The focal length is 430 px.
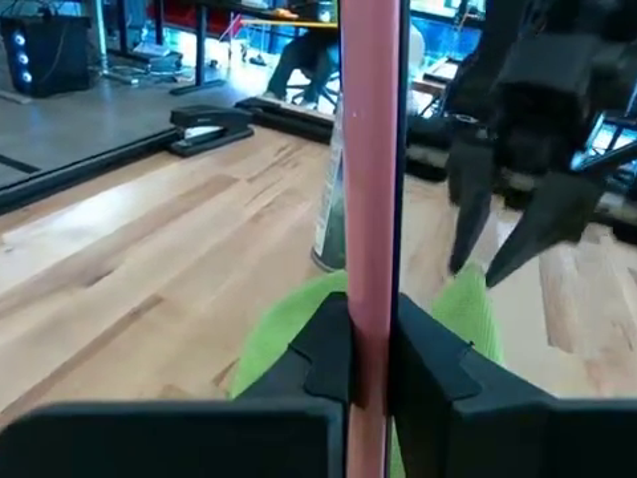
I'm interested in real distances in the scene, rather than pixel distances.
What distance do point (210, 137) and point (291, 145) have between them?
0.131m

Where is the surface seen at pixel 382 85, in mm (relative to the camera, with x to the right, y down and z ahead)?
(10, -24, 68)

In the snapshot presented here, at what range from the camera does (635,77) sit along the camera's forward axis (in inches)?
8.85

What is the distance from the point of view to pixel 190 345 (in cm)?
30.7

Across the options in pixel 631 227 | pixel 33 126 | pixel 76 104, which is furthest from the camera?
pixel 76 104

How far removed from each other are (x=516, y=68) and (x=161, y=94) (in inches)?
149.93

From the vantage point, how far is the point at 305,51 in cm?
321.2

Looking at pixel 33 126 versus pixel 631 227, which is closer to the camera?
pixel 631 227

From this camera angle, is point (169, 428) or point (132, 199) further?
point (132, 199)

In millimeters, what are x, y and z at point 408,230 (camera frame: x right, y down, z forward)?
(105, -10, 502)

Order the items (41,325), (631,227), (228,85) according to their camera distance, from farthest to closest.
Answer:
1. (228,85)
2. (41,325)
3. (631,227)

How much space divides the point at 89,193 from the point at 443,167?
370 millimetres

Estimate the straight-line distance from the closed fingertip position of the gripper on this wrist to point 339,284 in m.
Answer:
0.224

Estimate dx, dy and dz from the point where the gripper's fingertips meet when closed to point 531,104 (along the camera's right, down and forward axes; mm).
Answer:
(114, -100, 142)

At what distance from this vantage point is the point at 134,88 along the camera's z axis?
12.028 feet

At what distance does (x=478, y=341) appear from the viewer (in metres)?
0.219

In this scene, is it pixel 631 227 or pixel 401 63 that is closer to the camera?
pixel 401 63

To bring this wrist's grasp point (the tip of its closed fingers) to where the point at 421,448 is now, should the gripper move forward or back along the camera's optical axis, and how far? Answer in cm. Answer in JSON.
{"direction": "back", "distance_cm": 3.4}

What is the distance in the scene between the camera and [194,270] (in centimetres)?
38.1

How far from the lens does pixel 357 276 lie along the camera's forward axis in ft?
0.265

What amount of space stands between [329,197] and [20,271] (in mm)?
258

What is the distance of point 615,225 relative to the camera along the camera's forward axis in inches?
10.26

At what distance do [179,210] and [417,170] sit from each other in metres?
0.261

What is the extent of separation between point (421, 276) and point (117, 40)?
169.11 inches

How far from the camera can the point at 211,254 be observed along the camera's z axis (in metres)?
0.404

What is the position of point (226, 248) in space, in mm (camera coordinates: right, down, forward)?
(-88, 10, 416)

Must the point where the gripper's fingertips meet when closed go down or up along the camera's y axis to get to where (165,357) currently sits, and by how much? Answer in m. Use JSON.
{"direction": "down", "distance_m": 0.061}
